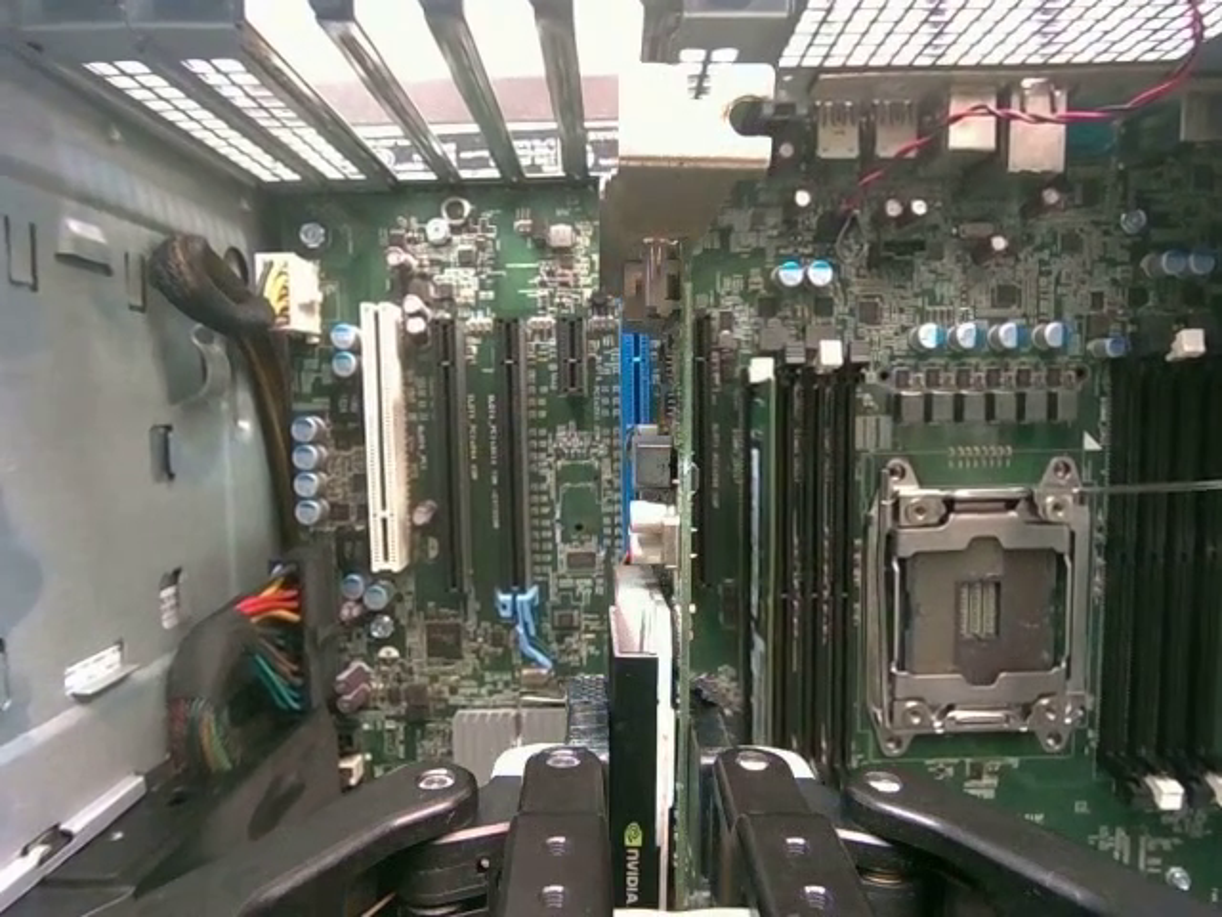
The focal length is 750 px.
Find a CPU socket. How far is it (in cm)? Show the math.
Location: (978, 572)
Edges: (975, 487), (978, 733)
Apparent span = sqrt((978 - 975)**2 + (733 - 487)**2) = 246 px
Actual span ~ 8.5 cm
Distance = focal length * actual span / apparent span = 750 * 8.5 / 246 = 25.9 cm
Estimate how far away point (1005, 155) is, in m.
0.216
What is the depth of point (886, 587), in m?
0.253
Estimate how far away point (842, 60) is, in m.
0.203
